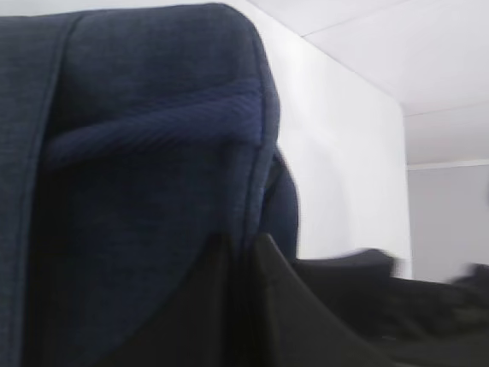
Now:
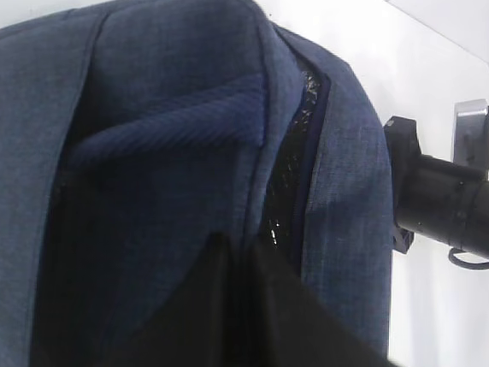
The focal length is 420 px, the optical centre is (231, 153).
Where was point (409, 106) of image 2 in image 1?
[324, 138]
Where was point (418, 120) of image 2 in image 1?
[332, 151]
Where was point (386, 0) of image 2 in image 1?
[302, 36]
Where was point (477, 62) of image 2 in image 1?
[389, 101]
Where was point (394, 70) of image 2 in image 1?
[309, 103]
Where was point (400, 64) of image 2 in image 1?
[315, 97]
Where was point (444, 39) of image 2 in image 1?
[358, 77]
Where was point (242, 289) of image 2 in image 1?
on the gripper
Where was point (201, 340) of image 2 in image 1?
on the gripper
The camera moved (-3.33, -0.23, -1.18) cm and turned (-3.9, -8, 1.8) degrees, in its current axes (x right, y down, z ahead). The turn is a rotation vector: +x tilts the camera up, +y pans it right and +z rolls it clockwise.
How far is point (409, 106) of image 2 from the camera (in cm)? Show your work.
In image 1: (324, 138)
Lens distortion: small
With the camera's turn undone = (324, 138) rotated by (3.9, 8, -1.8) degrees = (388, 104)
Parallax in x = 388 - 409 = -21 px
Pixels from centre = 388 - 231 = 157 px
Depth = (focal length · move right - pixels from centre · move ahead) / parallax = (420 · (-3.33) - 157 · (-1.18)) / (-21) = (-1398.6 - (-185.26)) / (-21) = -1213.34 / (-21) = 57.8 cm
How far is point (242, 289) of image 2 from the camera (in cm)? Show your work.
In image 1: it moves with the camera, so can't triangulate
Depth by eye ≈ 10.1 cm
